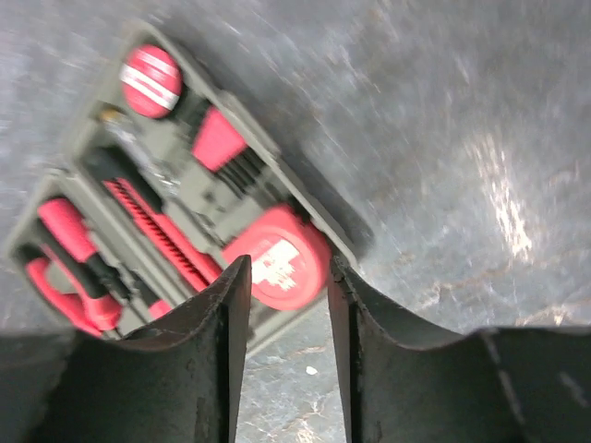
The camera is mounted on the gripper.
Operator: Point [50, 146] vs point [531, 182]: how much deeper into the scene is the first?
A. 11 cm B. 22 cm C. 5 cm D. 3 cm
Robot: A
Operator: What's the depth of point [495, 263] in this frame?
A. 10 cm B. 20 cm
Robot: B
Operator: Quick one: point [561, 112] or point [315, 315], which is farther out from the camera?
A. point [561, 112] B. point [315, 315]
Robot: B
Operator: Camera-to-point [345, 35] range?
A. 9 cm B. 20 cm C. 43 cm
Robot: B
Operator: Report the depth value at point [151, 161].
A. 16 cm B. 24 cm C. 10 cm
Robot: B
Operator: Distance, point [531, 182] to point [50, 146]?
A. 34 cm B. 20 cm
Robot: A
